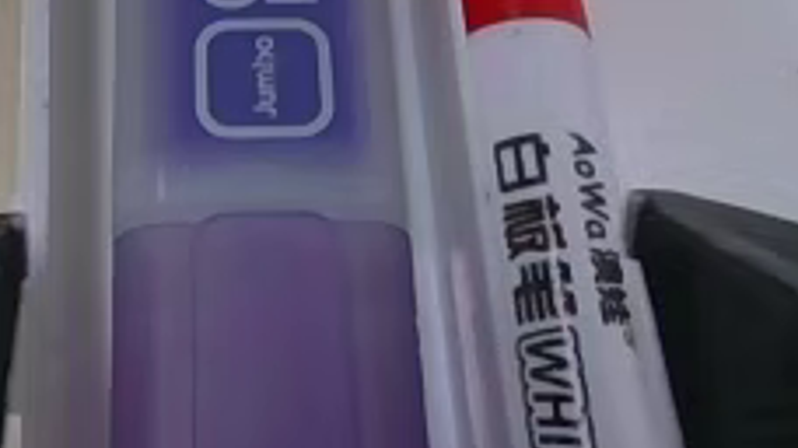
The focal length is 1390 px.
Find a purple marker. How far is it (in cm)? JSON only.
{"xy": [267, 421], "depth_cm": 10.8}
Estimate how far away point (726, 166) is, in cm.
13.3
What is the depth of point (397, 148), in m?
0.122
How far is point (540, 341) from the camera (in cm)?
11.4
